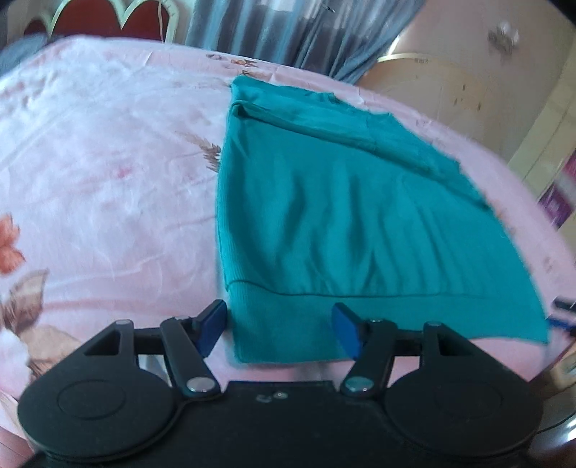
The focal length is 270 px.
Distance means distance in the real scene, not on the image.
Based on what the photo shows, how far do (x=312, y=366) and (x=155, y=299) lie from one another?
0.098 m

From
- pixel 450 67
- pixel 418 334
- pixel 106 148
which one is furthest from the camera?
pixel 450 67

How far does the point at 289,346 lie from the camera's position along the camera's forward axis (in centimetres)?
14.1

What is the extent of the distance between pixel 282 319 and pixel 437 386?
0.342 feet

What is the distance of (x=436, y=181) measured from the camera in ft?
1.288

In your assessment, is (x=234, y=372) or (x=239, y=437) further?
(x=234, y=372)

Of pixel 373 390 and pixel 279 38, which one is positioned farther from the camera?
pixel 279 38

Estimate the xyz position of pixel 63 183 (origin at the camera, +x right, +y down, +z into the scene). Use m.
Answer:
(-0.180, -0.049, 0.161)

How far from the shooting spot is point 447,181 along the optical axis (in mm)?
411

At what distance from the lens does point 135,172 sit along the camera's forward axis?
19.7 cm

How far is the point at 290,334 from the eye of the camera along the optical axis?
0.145 m

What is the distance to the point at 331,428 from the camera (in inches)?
1.83

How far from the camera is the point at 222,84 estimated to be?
403 millimetres

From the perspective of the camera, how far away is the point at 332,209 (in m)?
0.234

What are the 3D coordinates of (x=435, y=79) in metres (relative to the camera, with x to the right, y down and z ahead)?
(1.176, -1.256, 1.503)

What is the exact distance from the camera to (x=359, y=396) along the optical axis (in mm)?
57

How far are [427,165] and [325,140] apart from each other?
213mm

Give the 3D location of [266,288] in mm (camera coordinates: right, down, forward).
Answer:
(-9, 27, 159)

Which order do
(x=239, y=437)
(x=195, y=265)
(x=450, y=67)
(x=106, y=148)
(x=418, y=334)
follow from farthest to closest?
(x=450, y=67)
(x=106, y=148)
(x=195, y=265)
(x=418, y=334)
(x=239, y=437)

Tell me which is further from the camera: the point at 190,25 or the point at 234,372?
the point at 190,25

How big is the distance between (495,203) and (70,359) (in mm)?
734

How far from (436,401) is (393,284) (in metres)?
0.158

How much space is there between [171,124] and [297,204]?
17.6cm
